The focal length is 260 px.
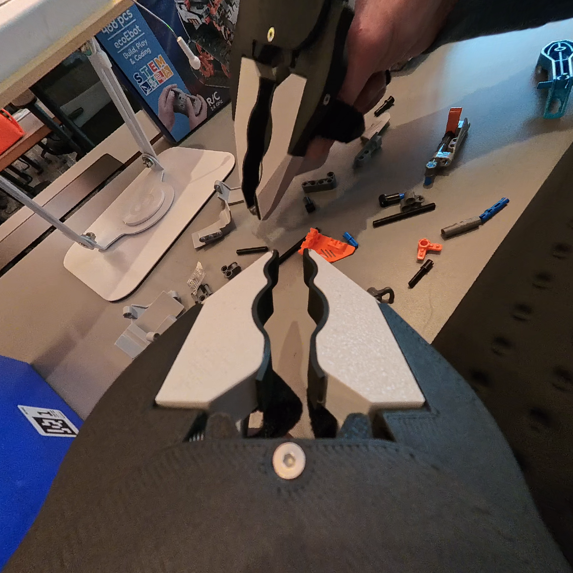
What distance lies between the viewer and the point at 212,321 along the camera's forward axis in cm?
8.8

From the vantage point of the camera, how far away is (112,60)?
0.310 metres

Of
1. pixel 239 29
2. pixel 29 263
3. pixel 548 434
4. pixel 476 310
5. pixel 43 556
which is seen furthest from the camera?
pixel 29 263

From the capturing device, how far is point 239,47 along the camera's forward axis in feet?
0.562

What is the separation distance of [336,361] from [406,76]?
1.184 feet

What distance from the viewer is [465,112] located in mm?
233

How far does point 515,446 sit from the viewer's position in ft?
0.360

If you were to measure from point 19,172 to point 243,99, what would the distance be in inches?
150.03

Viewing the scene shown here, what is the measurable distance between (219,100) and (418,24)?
13.24 inches

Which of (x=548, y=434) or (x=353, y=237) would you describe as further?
(x=353, y=237)

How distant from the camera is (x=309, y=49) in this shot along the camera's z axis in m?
0.136

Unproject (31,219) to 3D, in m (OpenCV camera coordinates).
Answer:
(-0.436, -0.117, 0.453)

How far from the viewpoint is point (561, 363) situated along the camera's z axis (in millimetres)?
116

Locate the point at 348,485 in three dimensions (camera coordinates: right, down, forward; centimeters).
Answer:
(1.1, 3.5, 4.7)

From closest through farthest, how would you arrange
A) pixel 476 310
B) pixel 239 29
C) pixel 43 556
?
pixel 43 556 < pixel 476 310 < pixel 239 29

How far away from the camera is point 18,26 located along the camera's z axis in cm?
17.4

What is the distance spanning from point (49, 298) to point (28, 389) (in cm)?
14.4

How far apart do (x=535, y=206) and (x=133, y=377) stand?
0.229 meters

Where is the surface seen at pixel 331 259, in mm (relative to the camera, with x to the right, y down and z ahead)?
(36, -22, 207)

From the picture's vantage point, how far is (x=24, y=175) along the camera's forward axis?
8.819 feet

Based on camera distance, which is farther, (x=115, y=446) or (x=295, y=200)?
(x=295, y=200)

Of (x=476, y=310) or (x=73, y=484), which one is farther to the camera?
(x=476, y=310)

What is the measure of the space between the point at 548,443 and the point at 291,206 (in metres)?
0.230
